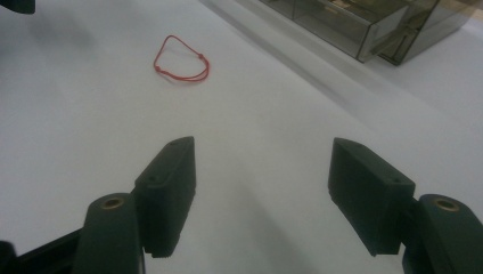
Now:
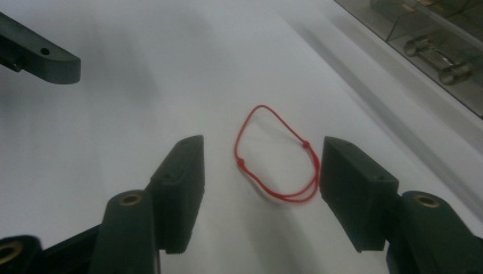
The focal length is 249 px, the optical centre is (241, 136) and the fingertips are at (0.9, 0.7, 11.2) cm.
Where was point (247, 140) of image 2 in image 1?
[163, 59]
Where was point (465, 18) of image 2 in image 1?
out of view
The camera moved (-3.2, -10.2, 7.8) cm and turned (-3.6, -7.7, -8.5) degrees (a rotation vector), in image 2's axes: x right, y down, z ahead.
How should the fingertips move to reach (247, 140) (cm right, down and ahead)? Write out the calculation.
Same point in image 1: (163, 59)
Lens distortion: small
Corrected for the turn = (163, 59) rotated by (3.6, 7.7, 8.5) degrees = (210, 36)
Shift in y = 36 - 140 = -104 px
Pixels from centre = 36 - 136 = -100 px
Depth = (focal length * move down - pixels from centre * move ahead) / shift = (249 * (-10.2) - (-100) * 7.8) / (-104) = (-2539.8 - (-780)) / (-104) = -1759.8 / (-104) = 16.9 cm
Right of the camera = (x - centre x) * depth / focal length = (247 - 241) * 16.9 / 249 = 0.4 cm
Down from the camera = (y - centre y) * depth / focal length = (140 - 136) * 16.9 / 249 = 0.3 cm
Offset = (right, down, depth) - fingertips = (0.4, 0.3, 16.9) - (0.9, 0.7, 11.2) = (-0.5, -0.4, 5.7) cm
Between the fingers? no
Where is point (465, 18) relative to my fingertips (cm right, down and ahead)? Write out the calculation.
Same point in image 1: out of view, so can't triangulate
Depth ≈ 17.9 cm
Right of the camera ≈ 16.3 cm
Down from the camera ≈ -8.5 cm
Offset = (right, down, depth) - fingertips = (16.3, -8.5, 17.9) - (0.9, 0.7, 11.2) = (15.4, -9.2, 6.7) cm
Between the fingers? no
